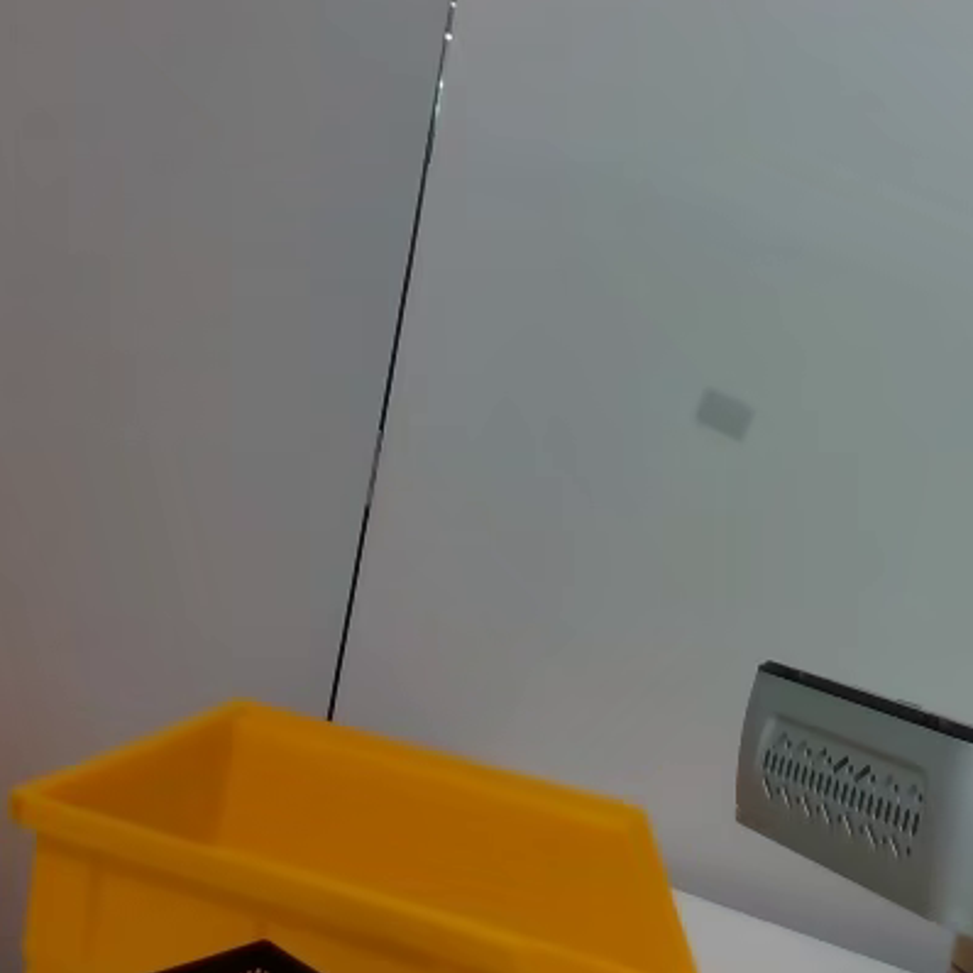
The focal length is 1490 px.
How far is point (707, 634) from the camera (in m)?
0.833
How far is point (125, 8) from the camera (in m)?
0.594
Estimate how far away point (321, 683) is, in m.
0.862
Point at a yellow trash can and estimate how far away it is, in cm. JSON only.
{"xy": [411, 871], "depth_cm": 59.8}
